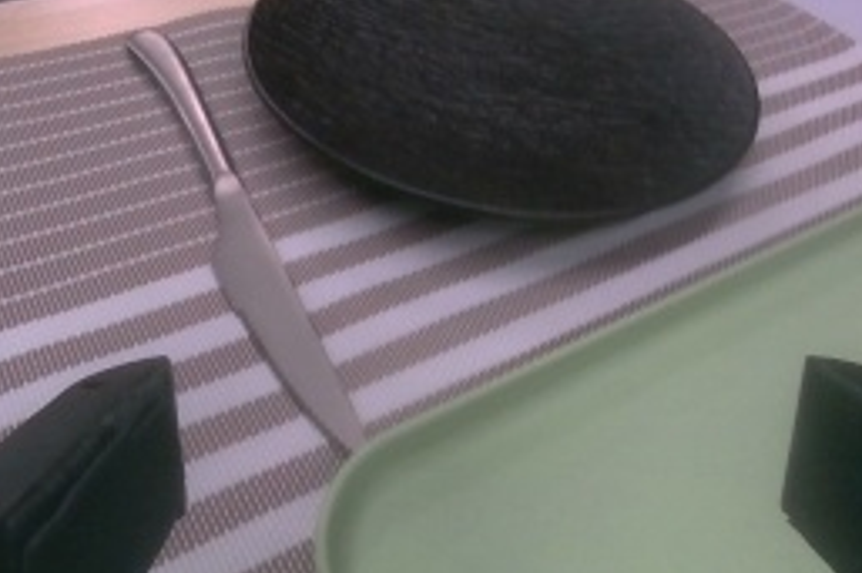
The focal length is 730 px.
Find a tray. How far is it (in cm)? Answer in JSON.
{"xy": [746, 497], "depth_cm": 19.9}
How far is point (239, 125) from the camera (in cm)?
28.6
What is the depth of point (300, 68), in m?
0.28
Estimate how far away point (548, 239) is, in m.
0.26
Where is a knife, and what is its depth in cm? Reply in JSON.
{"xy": [256, 263], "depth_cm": 23.7}
